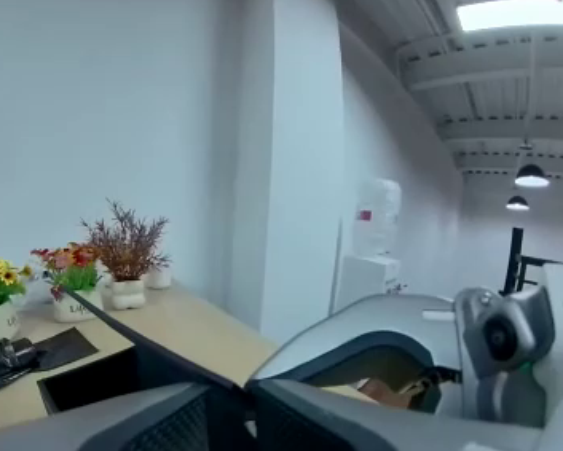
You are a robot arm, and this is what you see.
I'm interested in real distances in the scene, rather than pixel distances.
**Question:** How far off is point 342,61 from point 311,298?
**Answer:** 1.75 m

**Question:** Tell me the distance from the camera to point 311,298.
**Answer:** 1.26 m

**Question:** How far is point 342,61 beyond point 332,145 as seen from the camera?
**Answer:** 0.48 m

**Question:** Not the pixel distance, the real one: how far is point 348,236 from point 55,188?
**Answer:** 1.52 m

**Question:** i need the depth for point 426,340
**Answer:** 0.09 m

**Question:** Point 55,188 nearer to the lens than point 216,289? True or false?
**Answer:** true

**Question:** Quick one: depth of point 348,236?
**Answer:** 1.53 m

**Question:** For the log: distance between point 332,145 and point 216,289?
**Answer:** 0.96 m

